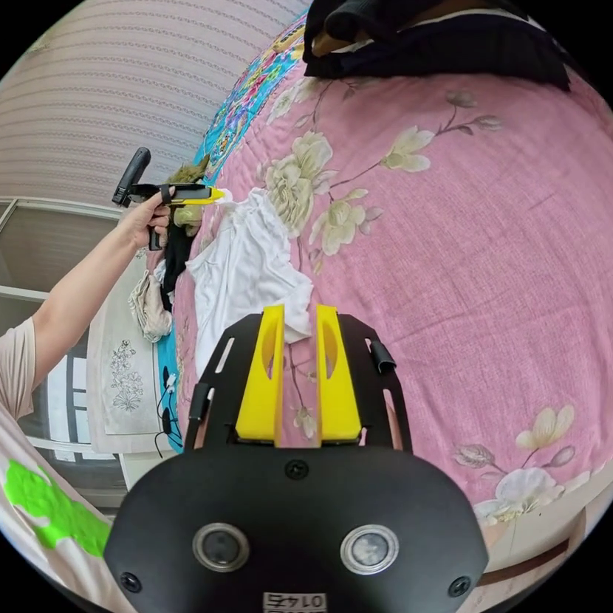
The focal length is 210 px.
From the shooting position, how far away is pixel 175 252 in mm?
796

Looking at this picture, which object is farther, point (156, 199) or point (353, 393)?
point (156, 199)

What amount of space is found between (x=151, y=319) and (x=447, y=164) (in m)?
1.162

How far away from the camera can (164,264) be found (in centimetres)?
99.9

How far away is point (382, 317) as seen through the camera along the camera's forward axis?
0.532 feet

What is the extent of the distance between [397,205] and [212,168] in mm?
828

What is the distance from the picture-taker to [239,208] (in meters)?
0.404

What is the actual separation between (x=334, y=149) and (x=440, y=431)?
12.09 inches

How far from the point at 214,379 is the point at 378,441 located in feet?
0.206

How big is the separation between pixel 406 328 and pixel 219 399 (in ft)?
0.443

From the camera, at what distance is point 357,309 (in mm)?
180

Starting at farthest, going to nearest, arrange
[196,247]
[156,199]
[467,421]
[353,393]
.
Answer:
[196,247] → [156,199] → [467,421] → [353,393]

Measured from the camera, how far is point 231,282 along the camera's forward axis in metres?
0.385

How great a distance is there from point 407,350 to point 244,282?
11.23 inches

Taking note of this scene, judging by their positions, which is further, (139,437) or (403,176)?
(139,437)

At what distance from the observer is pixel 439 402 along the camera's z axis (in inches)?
4.68

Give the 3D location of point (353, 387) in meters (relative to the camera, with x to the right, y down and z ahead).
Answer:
(0.018, 0.030, 0.072)

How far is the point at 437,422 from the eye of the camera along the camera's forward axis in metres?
0.117

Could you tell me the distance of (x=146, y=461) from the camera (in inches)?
29.16

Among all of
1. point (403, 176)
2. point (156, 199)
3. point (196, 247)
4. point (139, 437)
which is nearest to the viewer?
point (403, 176)

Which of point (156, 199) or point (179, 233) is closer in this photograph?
point (156, 199)

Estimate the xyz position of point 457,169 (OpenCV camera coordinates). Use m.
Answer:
(0.116, -0.104, 0.111)

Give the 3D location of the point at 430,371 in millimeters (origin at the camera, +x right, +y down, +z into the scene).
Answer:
(89, 46, 129)
